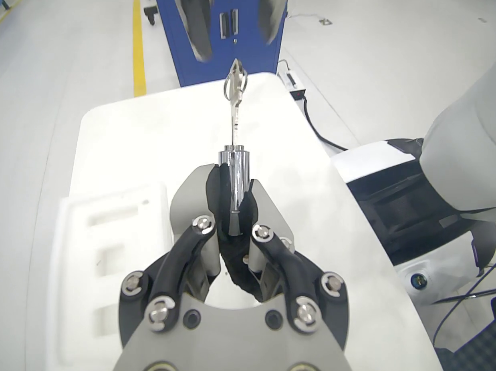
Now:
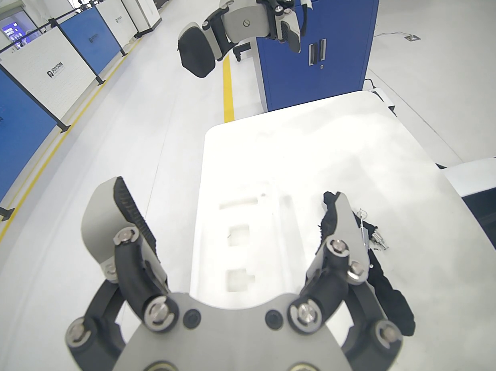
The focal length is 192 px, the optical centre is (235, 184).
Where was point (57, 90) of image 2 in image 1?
out of view
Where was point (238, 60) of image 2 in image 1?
[152, 23]
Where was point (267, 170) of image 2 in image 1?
[157, 167]
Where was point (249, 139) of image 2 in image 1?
[138, 127]
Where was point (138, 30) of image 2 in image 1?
out of view
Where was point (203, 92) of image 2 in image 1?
[108, 59]
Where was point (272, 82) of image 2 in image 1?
[181, 53]
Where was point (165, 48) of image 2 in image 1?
[63, 2]
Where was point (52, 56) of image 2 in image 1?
out of view
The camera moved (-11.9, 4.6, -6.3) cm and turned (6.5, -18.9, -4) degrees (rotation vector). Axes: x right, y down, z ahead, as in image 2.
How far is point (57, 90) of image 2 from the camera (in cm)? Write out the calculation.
Same point in image 1: out of view, so can't triangulate
Depth by eye ≈ 269.8 cm
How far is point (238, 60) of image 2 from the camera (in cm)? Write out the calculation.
Same point in image 1: (152, 23)
Lens distortion: too large to triangulate
Depth by eye ≈ 241.5 cm
